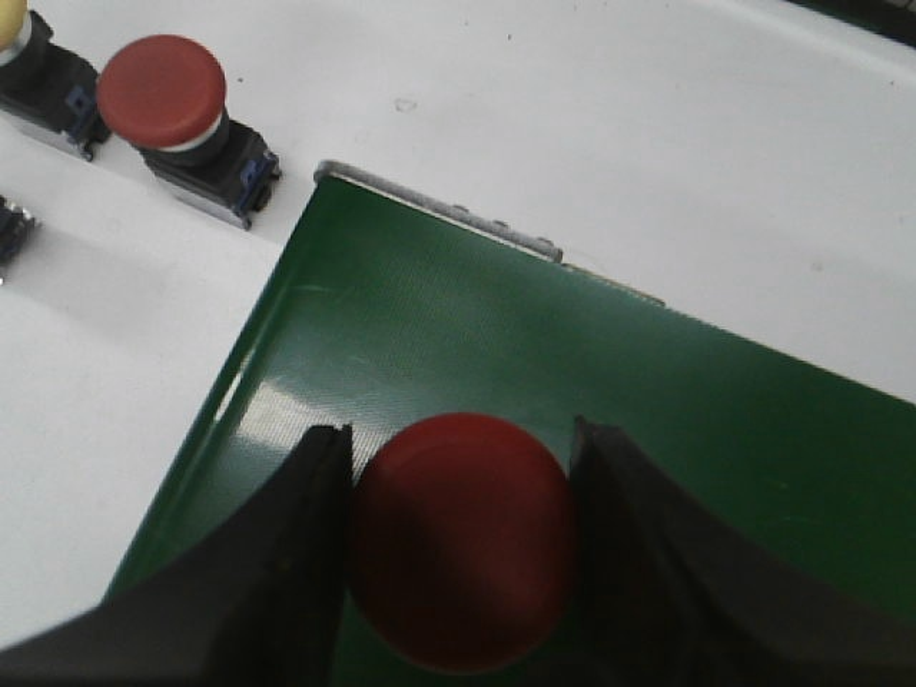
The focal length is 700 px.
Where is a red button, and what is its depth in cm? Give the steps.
Position in the image: (464, 537)
Edges: (348, 543), (574, 543)
Span in the image = 574 - 348 = 226 px
Actual span ≈ 3.7 cm
Depth = focal length × actual span / span in the image = 700 × 3.7 / 226 = 11.5 cm
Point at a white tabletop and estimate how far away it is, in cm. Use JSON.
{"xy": [673, 142], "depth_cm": 29.8}
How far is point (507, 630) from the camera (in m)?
0.108
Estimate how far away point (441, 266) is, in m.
0.206
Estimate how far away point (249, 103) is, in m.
0.297
